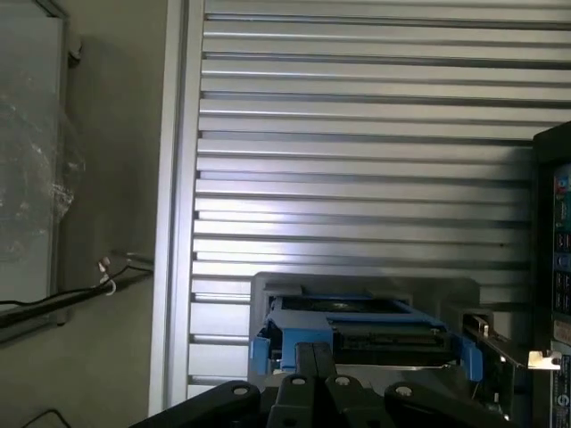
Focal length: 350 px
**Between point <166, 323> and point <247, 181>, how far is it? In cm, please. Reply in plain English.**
The real-world distance between point <247, 181> and point <166, 323> is approximately 15.9 cm.

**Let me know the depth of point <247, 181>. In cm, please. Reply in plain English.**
The camera is separated from point <247, 181> by 34.5 cm.

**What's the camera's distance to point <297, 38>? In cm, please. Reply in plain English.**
The distance between the lens and point <297, 38> is 35.2 cm.

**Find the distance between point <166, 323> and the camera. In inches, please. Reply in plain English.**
From where the picture was taken, point <166, 323> is about 13.4 in away.

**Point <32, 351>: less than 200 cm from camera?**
Yep

